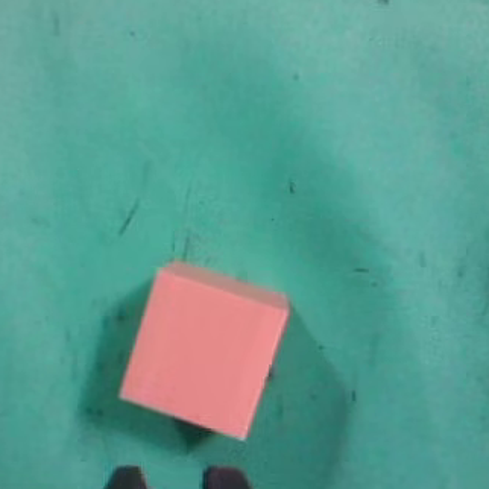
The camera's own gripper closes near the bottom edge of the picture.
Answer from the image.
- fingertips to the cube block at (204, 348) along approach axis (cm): 4.5
